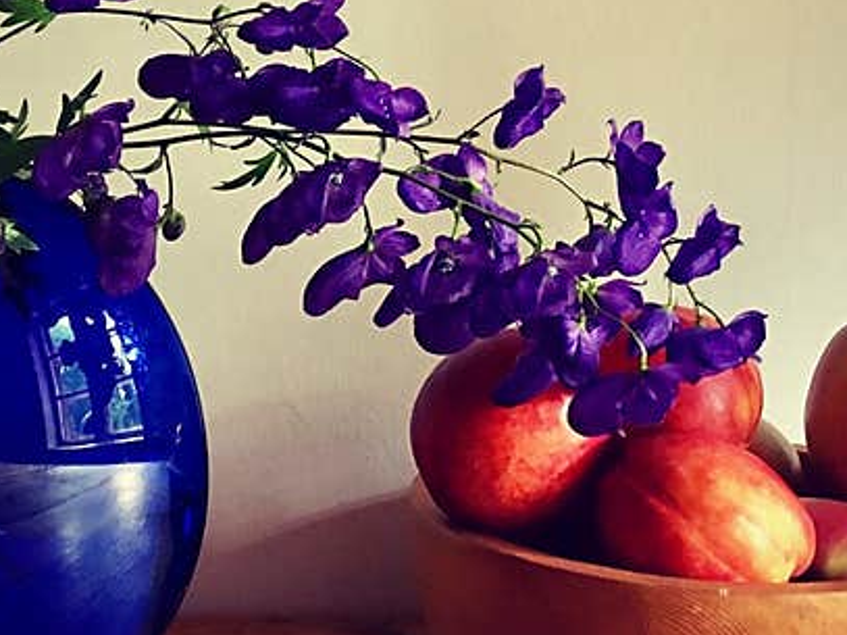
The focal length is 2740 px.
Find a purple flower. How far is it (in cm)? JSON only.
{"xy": [309, 205], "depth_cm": 77.4}
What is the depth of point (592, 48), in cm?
104.2
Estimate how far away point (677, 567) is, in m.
0.845
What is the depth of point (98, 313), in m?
0.798
